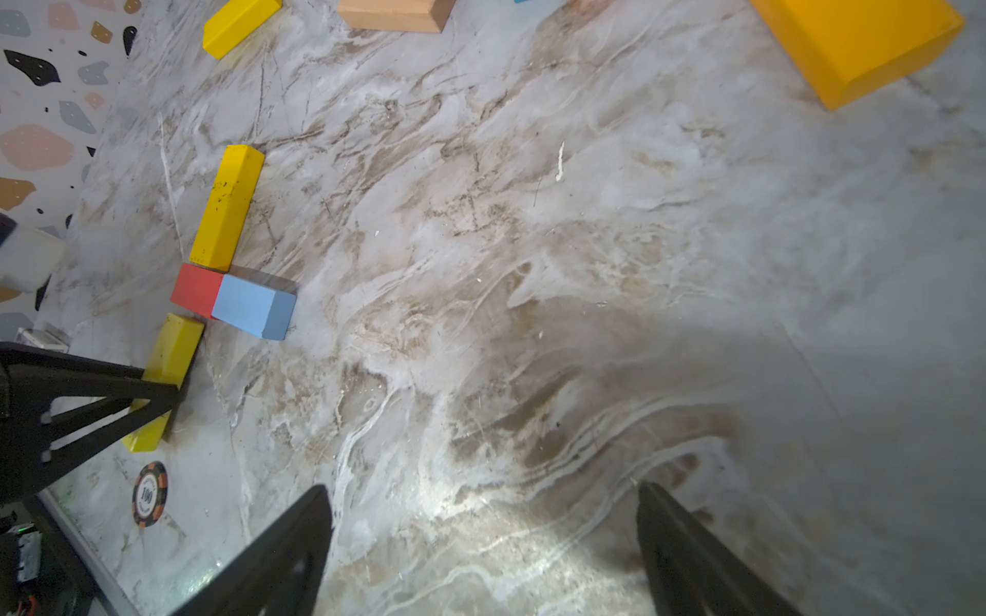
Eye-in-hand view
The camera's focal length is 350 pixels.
In the camera picture, the vertical way to aim at the long amber-orange block at (854, 43) is up.
The separation between the fingertips and the short blue block at (251, 306) measures twenty centimetres.
Measured left/right from the fingertips, the long amber-orange block at (854, 43) sits twelve centimetres right.
The long amber-orange block at (854, 43) is at a depth of eleven centimetres.
